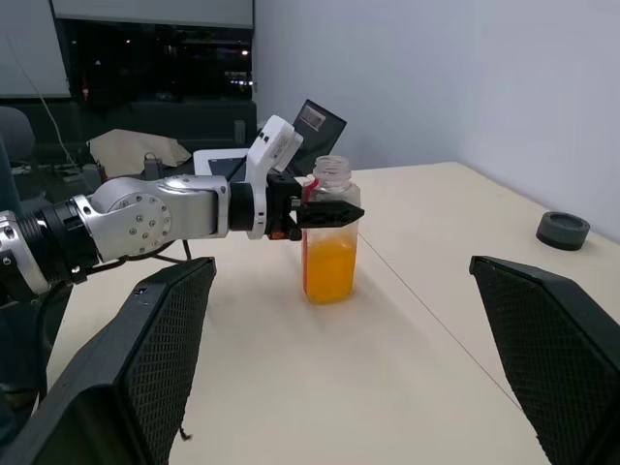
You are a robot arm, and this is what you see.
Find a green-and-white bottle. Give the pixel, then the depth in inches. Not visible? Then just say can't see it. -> can't see it
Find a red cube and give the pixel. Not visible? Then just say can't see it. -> can't see it
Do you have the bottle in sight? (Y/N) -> Y.
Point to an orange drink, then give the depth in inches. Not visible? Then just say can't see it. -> x=329, y=270, 16.0 inches
